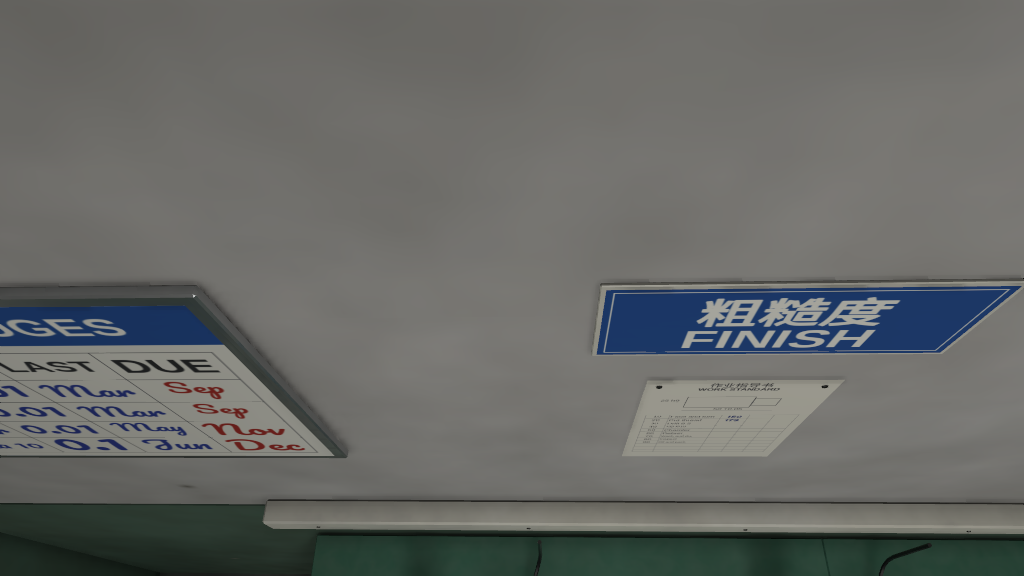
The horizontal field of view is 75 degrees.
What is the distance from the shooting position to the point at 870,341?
630 millimetres

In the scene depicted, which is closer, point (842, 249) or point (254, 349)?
point (842, 249)

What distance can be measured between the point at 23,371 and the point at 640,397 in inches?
26.22

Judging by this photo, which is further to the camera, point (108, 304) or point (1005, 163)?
point (108, 304)

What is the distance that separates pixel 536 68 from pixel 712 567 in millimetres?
1417

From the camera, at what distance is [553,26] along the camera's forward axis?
332 millimetres

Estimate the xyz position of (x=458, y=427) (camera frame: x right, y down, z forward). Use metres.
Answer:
(-0.071, 0.184, 0.886)

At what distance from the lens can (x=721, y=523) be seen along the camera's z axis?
4.006ft

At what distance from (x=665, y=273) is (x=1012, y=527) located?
1.103 meters

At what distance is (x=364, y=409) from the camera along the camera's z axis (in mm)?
830

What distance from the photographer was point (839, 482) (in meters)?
1.110

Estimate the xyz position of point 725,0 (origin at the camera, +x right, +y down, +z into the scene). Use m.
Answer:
(0.101, -0.136, 0.318)

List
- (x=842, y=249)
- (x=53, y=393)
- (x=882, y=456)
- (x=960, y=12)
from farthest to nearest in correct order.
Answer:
(x=882, y=456) → (x=53, y=393) → (x=842, y=249) → (x=960, y=12)

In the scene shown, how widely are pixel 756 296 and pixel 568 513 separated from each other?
2.636 ft

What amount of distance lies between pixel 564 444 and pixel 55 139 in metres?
0.713

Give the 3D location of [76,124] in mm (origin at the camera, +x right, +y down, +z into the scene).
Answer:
(-258, -97, 398)

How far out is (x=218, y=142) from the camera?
1.344 ft

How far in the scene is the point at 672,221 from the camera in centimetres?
47.5

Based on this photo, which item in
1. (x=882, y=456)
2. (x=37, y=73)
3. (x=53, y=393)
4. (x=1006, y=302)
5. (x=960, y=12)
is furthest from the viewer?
(x=882, y=456)

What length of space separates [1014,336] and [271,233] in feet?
2.177

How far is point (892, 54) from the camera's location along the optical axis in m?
0.344

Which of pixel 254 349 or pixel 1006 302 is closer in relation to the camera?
pixel 1006 302

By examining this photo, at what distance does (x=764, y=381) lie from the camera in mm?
728
